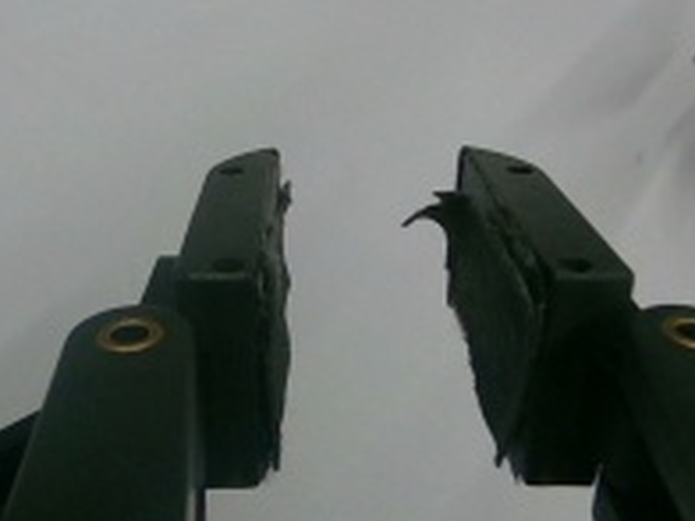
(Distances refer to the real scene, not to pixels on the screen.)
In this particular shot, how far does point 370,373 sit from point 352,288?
2.1 centimetres

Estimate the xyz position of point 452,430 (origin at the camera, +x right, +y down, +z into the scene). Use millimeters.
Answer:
(23, 38, 176)

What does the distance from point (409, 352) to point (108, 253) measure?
7.4cm

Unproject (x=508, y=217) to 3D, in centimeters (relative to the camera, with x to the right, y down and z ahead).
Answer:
(1.9, -0.5, 9.3)

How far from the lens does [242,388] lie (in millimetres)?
81

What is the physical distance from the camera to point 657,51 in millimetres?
249

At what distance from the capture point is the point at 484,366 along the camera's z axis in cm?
9.6

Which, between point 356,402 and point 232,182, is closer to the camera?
point 232,182

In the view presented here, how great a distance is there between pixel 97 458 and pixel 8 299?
0.12m

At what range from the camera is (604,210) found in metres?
0.21

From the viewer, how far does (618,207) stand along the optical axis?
216mm

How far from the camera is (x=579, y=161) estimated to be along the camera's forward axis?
0.22 metres

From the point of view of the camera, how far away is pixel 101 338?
0.07 meters

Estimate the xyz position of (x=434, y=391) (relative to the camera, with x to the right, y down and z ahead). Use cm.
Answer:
(2.0, 3.0, 18.0)

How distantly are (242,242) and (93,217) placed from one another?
0.11 metres

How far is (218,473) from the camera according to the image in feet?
0.27

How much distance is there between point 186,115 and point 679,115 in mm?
149

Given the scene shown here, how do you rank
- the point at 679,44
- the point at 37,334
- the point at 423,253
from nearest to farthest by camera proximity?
the point at 37,334, the point at 423,253, the point at 679,44

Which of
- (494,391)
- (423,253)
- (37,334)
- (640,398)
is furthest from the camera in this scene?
(423,253)

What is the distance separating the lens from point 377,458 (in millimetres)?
169

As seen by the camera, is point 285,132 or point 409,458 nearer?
point 409,458

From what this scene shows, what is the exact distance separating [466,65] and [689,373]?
0.17 meters

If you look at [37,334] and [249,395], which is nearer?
[249,395]
